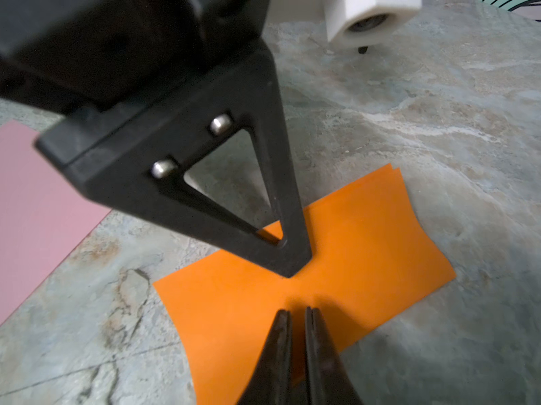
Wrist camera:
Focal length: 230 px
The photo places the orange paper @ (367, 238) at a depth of 0.11 metres.
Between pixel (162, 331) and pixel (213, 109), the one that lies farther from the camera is pixel (162, 331).
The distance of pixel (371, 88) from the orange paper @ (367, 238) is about 0.13 metres.
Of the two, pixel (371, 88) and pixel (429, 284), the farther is pixel (371, 88).
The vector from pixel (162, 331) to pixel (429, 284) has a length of 0.12 metres.
